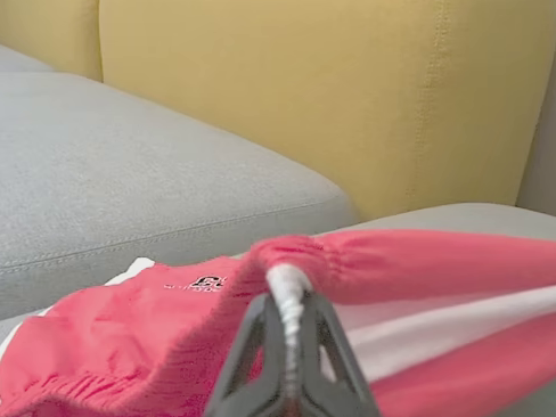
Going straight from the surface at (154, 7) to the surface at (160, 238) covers 0.84 meters.
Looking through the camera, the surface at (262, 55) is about 0.98 meters away.
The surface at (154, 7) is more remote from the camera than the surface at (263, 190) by 0.57 meters.
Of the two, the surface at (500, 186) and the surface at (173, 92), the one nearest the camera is the surface at (500, 186).
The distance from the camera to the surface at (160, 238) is 0.60 meters.
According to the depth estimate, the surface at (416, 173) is 0.78 meters from the camera.
